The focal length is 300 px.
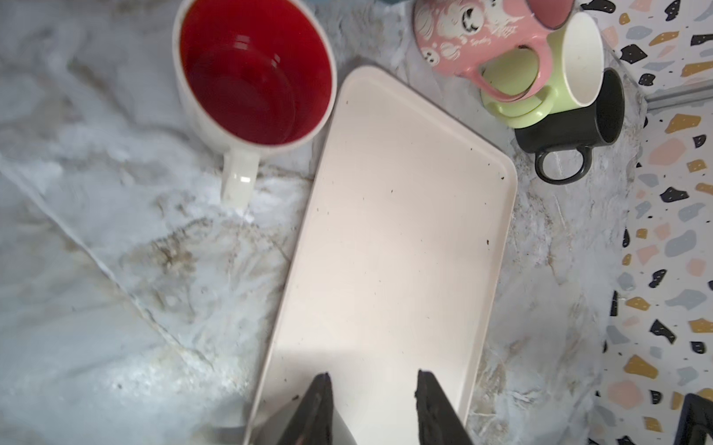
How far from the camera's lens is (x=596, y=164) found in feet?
1.676

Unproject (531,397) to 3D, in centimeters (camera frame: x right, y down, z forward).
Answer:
(28.5, 26.7, 46.2)

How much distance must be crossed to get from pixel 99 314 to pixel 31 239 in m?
0.056

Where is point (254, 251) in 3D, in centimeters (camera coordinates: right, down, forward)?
(-8.3, 2.2, 24.9)

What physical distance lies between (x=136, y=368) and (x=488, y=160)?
0.395m

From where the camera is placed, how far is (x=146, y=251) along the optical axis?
0.216m

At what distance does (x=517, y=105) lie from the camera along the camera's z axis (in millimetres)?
303

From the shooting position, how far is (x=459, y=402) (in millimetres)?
372

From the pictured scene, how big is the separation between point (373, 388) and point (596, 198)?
0.523 metres

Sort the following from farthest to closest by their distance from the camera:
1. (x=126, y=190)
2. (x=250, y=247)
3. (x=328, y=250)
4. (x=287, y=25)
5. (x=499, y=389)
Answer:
1. (x=499, y=389)
2. (x=328, y=250)
3. (x=250, y=247)
4. (x=126, y=190)
5. (x=287, y=25)

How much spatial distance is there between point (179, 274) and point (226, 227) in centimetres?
4.4

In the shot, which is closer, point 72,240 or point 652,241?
point 72,240

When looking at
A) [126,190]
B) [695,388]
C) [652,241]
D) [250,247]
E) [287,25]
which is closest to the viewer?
[287,25]

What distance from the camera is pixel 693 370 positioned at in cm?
52.0

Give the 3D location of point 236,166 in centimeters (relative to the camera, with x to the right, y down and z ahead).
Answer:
(-6.9, -3.0, 17.6)

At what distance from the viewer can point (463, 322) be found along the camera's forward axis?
36.7 centimetres

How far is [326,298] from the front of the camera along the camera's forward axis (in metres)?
0.278

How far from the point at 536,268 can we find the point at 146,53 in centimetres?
51.3

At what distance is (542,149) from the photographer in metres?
0.385

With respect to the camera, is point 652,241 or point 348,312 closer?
point 348,312

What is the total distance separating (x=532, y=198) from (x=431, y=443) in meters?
0.440

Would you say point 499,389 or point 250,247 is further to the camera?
point 499,389

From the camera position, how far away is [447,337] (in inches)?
13.98
